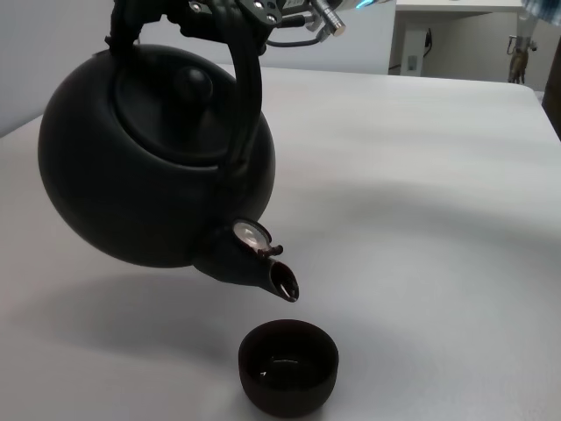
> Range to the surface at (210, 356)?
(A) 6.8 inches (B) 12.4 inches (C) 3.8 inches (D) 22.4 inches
(B)
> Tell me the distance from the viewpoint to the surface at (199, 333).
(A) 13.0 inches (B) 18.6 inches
(A)
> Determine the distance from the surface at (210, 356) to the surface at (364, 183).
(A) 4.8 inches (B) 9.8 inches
(B)
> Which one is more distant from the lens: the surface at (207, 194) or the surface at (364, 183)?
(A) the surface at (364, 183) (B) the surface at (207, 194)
(A)
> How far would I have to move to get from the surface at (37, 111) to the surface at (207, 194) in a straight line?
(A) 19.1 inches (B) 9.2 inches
(A)
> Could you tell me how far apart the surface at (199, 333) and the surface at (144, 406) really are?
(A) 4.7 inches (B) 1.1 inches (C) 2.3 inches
(C)
